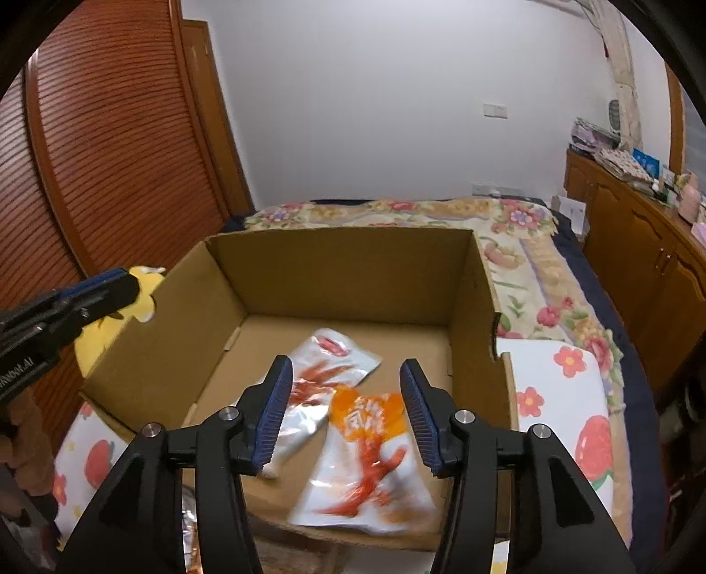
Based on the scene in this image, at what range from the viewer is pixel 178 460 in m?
0.06

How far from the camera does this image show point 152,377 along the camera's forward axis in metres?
0.21

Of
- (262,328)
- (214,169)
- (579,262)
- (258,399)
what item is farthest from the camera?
(214,169)

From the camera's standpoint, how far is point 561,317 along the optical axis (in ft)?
1.86

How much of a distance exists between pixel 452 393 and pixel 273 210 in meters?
1.25

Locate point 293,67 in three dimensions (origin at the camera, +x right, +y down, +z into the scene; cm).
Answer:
(-36.9, -156.8, 138.7)

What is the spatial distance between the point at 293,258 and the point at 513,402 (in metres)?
0.25

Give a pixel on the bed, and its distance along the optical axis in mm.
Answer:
(542,282), 679 mm

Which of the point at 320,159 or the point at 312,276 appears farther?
the point at 320,159

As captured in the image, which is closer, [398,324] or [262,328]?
[398,324]

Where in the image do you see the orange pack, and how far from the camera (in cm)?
[370,459], 18.7 cm

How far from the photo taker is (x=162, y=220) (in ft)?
2.65

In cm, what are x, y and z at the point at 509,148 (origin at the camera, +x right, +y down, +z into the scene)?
(113.9, -100.8, 144.6)

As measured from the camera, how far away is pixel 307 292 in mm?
316

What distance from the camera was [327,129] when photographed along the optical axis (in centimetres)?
168.8

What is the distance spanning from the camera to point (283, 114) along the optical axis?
1652 millimetres

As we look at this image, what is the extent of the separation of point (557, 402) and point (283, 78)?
216.7cm

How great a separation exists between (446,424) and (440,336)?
0.23m

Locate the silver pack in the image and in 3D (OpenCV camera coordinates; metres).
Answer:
[326, 361], at (-0.019, 0.069, 0.266)

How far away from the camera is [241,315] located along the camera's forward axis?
35.6cm
